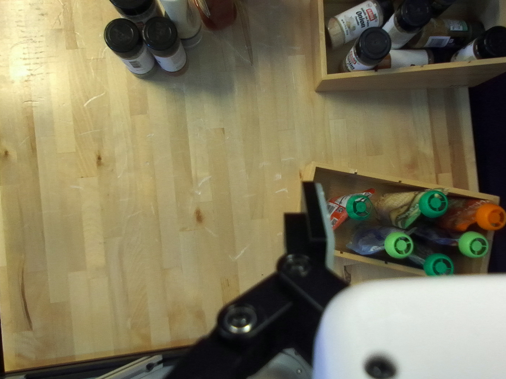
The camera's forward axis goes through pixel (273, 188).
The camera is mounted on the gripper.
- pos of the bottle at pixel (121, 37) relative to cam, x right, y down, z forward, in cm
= (-19.3, -19.2, 47.9)
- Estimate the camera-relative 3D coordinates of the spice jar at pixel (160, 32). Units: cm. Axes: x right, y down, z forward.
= (-14.4, -19.8, 48.0)
